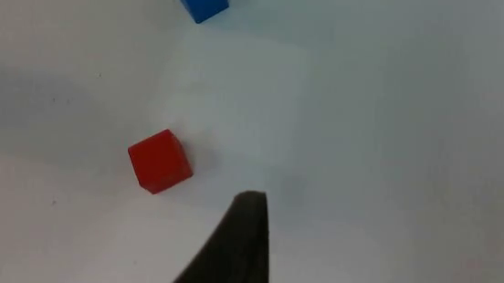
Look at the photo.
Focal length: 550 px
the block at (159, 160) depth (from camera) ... 36 cm.
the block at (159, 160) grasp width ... 3 cm.
